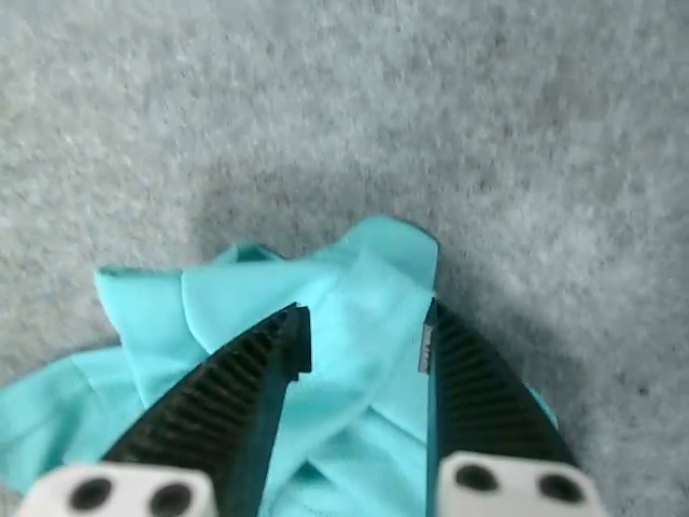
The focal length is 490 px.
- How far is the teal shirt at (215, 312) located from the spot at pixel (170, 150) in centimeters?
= 6.2
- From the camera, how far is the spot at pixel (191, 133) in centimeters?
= 17.3
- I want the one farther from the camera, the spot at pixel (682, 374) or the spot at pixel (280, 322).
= spot at pixel (682, 374)
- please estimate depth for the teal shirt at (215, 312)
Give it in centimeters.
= 15.9
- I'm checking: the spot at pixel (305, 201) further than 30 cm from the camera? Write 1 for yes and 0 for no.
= 0
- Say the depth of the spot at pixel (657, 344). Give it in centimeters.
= 17.6
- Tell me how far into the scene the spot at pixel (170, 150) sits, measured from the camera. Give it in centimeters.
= 17.6
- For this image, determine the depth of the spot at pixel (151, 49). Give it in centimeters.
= 16.5
